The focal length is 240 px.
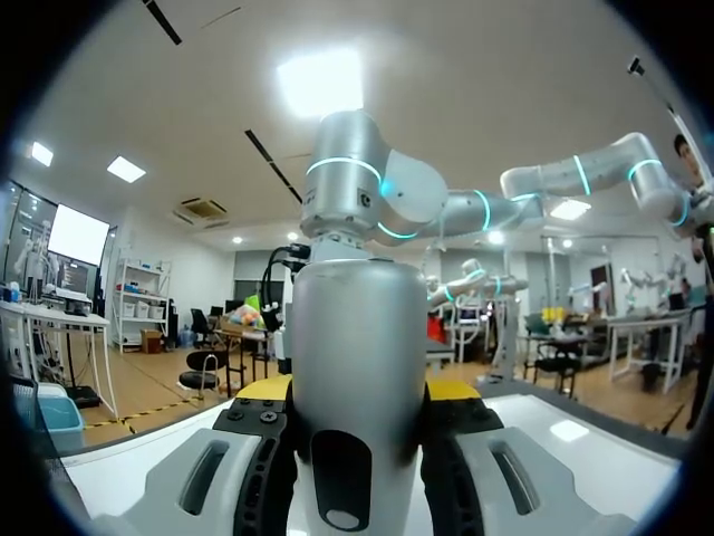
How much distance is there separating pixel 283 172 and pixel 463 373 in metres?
3.915

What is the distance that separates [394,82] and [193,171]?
2635mm

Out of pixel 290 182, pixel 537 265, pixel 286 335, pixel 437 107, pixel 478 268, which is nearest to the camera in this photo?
pixel 286 335

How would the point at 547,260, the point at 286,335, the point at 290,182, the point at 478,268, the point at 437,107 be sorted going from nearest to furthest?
the point at 286,335 → the point at 478,268 → the point at 437,107 → the point at 290,182 → the point at 547,260

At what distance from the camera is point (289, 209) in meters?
3.638

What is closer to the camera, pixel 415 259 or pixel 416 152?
pixel 416 152

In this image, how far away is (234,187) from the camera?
2.837 metres

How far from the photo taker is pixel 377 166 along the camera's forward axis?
11.05 inches

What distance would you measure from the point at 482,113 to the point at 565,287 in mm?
4018

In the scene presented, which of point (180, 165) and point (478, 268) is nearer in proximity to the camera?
point (478, 268)

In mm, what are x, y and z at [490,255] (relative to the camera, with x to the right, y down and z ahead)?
(2956, -500, 4910)

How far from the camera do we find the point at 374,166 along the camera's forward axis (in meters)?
0.276

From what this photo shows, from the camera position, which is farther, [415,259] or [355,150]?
[415,259]

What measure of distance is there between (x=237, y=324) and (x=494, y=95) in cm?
301.3

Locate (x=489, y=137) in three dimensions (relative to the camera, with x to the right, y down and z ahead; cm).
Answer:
(129.2, -142.0, 185.9)

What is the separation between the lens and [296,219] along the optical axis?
4.024m

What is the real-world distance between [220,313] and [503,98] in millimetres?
6519

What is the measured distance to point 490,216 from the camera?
16.87 inches

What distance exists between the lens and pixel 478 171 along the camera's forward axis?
2.467m

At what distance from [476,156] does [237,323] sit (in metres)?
3.010

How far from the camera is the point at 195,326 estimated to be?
13.680 feet

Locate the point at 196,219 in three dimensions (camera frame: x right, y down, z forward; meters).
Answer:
(-3.219, -1.112, 3.672)

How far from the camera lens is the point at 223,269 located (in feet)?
17.384
